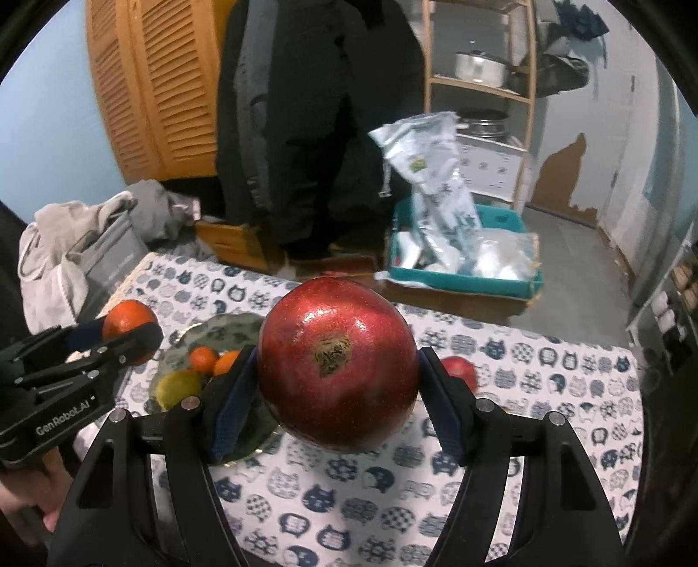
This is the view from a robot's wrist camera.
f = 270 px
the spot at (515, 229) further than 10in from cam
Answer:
Yes.
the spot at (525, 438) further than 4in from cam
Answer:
No.
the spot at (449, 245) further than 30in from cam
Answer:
No.
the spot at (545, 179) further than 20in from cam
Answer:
Yes.
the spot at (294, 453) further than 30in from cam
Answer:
No.
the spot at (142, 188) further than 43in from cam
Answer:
No.
